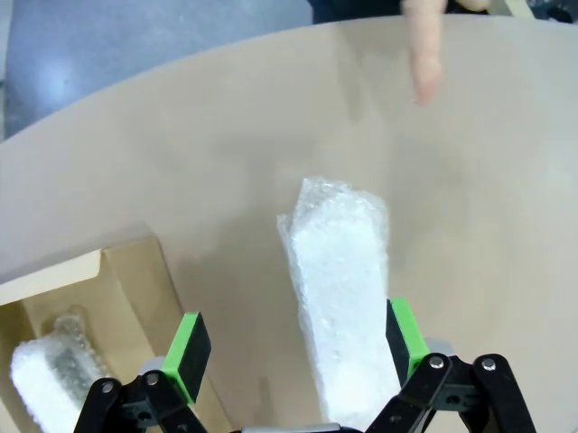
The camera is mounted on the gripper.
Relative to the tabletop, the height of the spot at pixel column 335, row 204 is 7.5 cm.
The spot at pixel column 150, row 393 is 17.6 cm above the tabletop.
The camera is 26.1 cm above the tabletop.
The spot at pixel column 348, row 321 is 7.8 cm above the tabletop.
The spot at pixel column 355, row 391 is 7.9 cm above the tabletop.
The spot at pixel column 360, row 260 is 7.8 cm above the tabletop.
